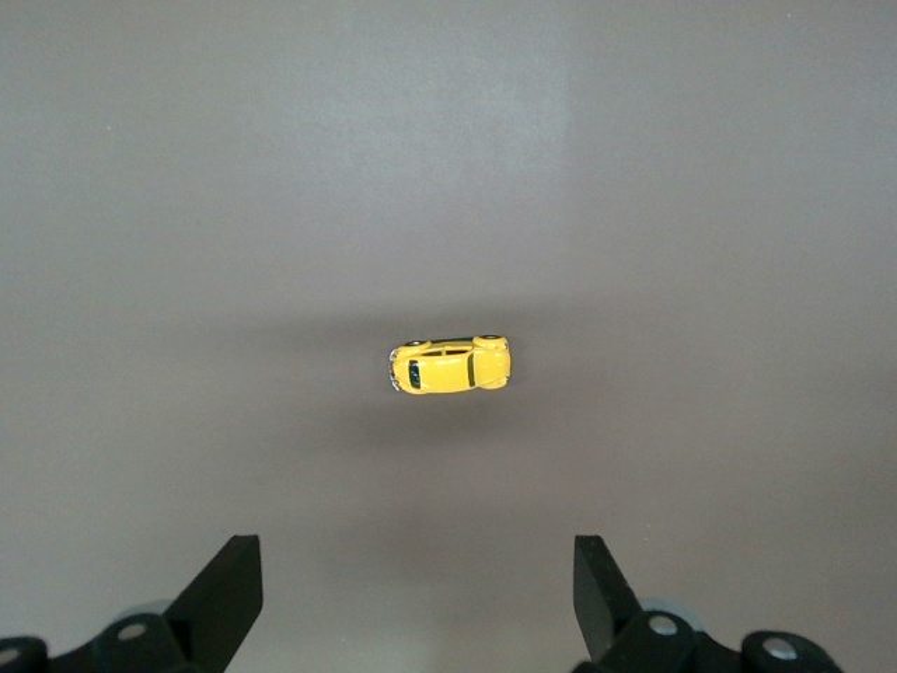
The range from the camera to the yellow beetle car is 18.4 inches.
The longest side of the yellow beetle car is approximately 4.3 inches.
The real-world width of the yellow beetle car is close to 1.8 inches.
